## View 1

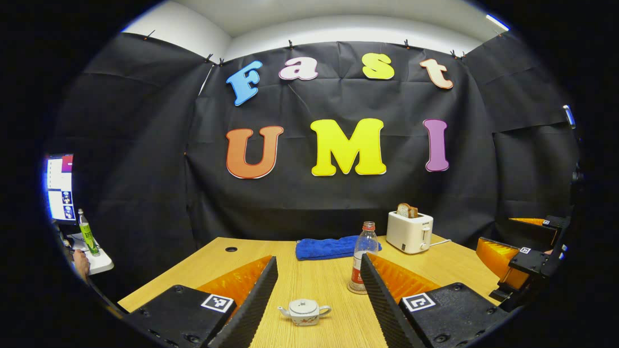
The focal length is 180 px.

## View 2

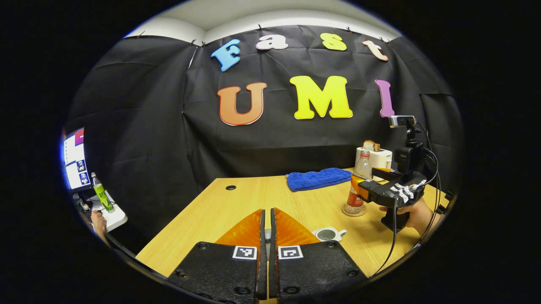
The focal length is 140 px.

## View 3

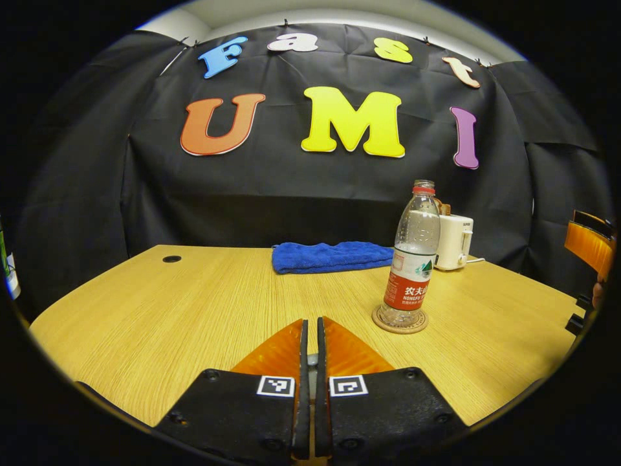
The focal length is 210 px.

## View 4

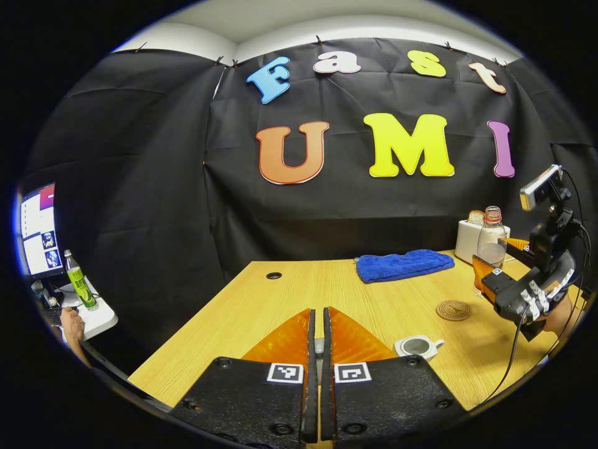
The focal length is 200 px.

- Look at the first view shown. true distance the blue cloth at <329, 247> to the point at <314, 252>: 0.063 m.
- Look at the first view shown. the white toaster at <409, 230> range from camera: 0.534 m.
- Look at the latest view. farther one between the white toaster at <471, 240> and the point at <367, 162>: The point at <367, 162>.
